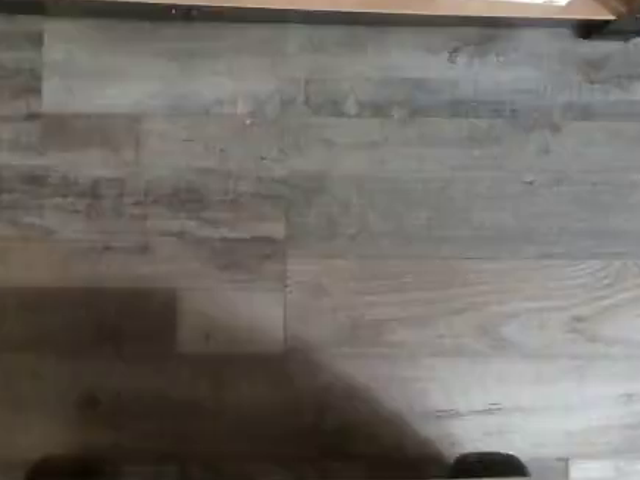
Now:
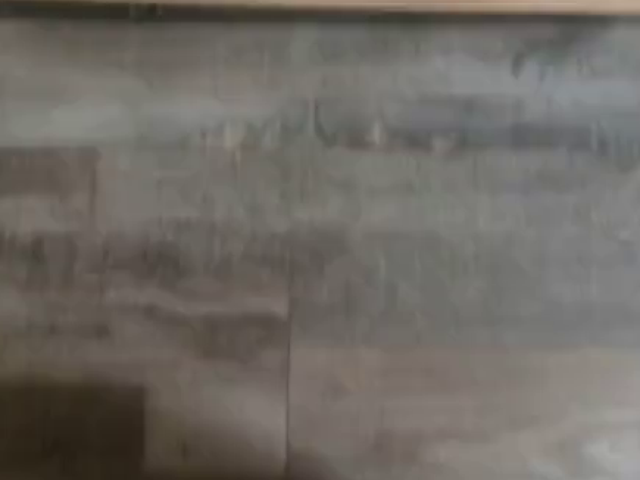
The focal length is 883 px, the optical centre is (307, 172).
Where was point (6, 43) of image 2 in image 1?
[71, 34]
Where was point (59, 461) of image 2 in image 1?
[112, 348]
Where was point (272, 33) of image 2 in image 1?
[273, 29]
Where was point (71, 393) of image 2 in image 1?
[121, 297]
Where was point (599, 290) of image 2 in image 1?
[511, 218]
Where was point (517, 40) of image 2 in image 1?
[451, 37]
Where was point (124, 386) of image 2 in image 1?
[162, 291]
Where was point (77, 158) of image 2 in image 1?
[125, 121]
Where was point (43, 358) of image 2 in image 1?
[100, 271]
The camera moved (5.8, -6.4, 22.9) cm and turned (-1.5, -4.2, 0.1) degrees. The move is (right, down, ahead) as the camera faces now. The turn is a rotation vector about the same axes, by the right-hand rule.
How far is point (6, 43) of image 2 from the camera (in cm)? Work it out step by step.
In image 1: (71, 34)
Lens distortion: small
Without the rotation = (71, 34) rotated by (1.5, 4.2, -0.1) degrees = (138, 13)
Disparity in x = 138 - 6 = 132 px
Pixels from centre = 138 - 307 = -169 px
Depth = (focal length * move right - pixels from centre * move ahead) / disparity = (883 * 5.8 - (-169) * 22.9) / 132 = (5121.4 - (-3870.1)) / 132 = 8991.5 / 132 = 68.1 cm
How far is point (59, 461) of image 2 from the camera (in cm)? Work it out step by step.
In image 1: (112, 348)
Lens distortion: small
Without the rotation = (112, 348) rotated by (1.5, 4.2, -0.1) degrees = (180, 322)
Disparity in y = 322 - 461 = -139 px
Pixels from centre = 322 - 172 = 150 px
Depth = (focal length * move down - pixels from centre * move ahead) / disparity = (883 * (-6.4) - 150 * 22.9) / (-139) = (-5651.2 - 3435) / (-139) = -9086.2 / (-139) = 65.4 cm
